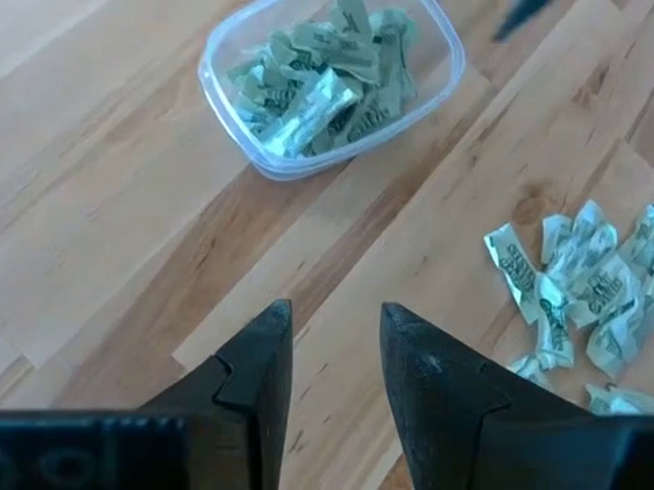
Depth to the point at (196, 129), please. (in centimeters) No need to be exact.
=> 26
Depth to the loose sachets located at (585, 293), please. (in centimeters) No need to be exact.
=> 29
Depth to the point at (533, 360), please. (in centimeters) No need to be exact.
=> 27
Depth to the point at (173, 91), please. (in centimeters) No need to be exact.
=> 26
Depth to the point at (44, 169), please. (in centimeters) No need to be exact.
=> 23
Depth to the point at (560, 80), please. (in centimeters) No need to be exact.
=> 34
